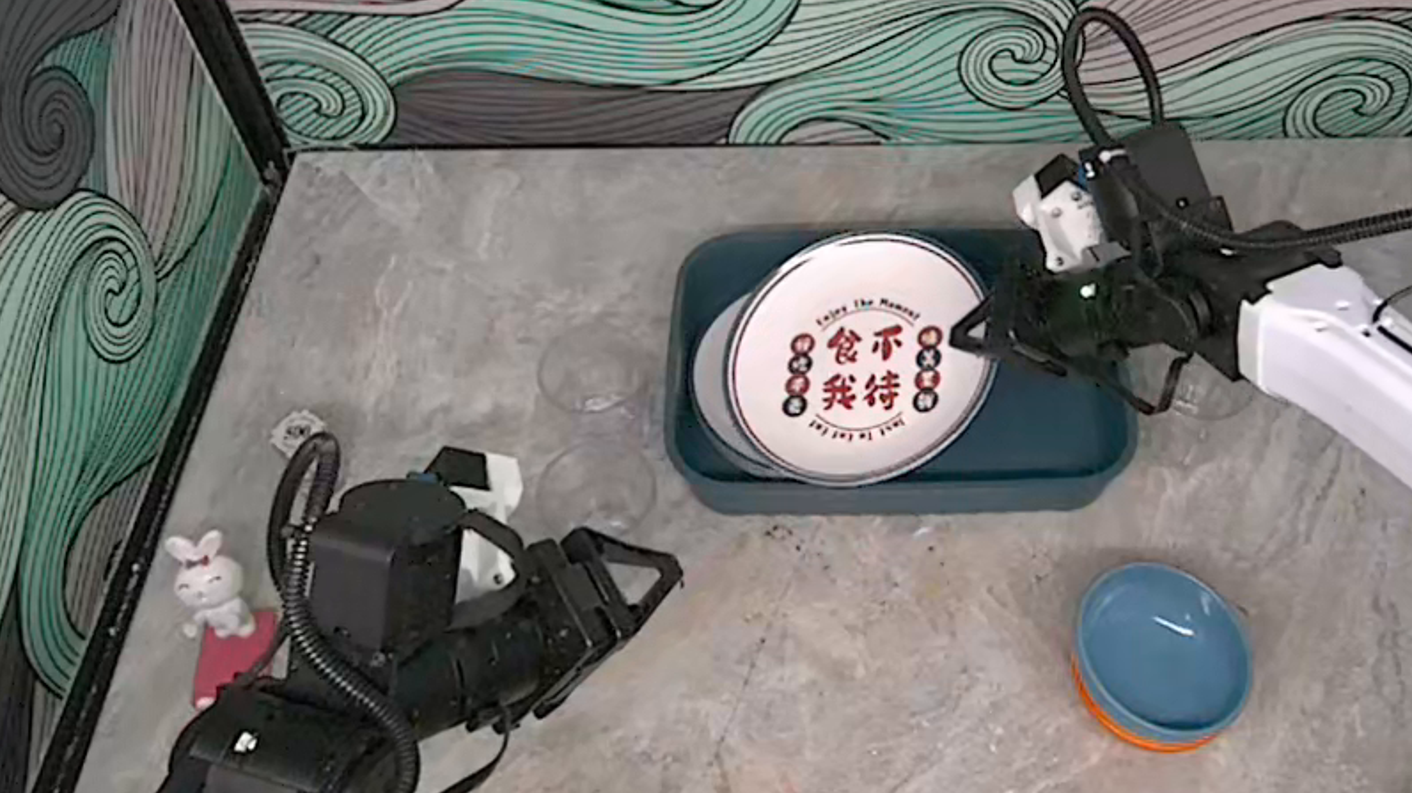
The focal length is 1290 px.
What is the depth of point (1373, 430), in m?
0.59
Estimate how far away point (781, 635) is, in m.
0.93
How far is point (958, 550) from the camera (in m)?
0.98
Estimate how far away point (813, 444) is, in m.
0.89
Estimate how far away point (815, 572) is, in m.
0.96
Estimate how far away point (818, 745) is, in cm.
88.0
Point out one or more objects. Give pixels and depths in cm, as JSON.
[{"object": "clear cup", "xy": [588, 375], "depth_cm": 106.0}, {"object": "blue bowl on stack", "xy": [1160, 650], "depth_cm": 86.0}, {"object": "white rabbit figurine", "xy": [206, 593], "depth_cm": 86.8}, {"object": "orange bowl under stack", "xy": [1164, 747], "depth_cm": 83.5}]
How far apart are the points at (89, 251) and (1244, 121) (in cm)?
103.0
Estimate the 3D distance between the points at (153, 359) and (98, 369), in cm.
7.7
